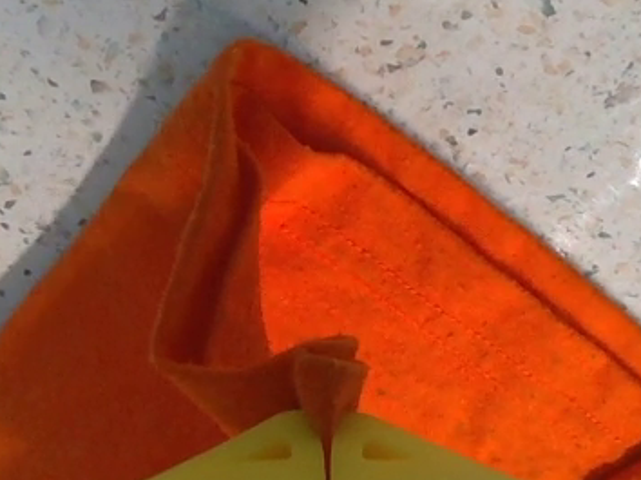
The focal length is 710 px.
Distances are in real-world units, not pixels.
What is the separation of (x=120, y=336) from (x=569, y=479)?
0.373 feet

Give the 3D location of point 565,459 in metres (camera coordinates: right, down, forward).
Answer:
(0.059, 0.053, 0.175)

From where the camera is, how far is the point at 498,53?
13.4cm

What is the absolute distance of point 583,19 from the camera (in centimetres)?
13.0

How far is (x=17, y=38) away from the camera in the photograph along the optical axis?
135mm

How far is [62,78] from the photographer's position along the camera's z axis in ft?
0.45

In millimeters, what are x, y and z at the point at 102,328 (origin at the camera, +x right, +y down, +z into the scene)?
(-49, 20, 162)

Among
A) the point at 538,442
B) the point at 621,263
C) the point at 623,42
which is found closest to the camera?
the point at 623,42

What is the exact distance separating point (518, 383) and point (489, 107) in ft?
0.22

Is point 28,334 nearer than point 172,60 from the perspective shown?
No

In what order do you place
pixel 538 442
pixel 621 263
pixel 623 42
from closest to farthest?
pixel 623 42 → pixel 621 263 → pixel 538 442

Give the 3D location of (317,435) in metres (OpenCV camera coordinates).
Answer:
(0.000, 0.023, 0.085)

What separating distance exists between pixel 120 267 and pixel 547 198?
9.2 cm

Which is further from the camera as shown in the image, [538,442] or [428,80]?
[538,442]

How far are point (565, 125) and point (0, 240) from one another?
0.12m

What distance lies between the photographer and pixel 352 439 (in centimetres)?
8.3

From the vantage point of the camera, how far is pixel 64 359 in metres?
0.17

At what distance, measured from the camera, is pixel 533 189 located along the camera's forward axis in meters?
0.15

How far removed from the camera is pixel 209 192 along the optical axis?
0.14 metres

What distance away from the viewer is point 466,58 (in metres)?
0.13

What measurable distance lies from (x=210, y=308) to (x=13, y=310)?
0.180 feet
